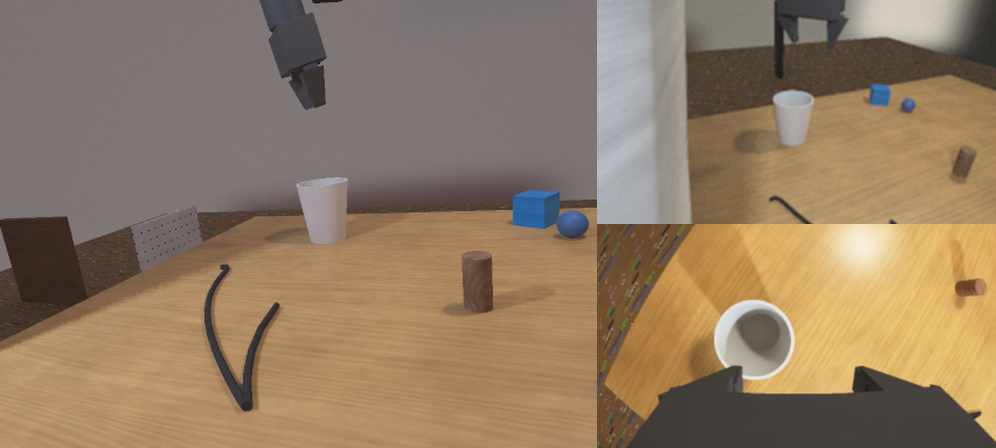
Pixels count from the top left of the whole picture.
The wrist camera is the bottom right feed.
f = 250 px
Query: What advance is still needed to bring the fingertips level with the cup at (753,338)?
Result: roughly 181 millimetres
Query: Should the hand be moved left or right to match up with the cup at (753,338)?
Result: left
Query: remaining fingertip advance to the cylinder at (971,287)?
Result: roughly 160 millimetres
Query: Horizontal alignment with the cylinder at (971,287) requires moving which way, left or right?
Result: right
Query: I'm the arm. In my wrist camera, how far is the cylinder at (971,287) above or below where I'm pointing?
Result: up: 32 millimetres
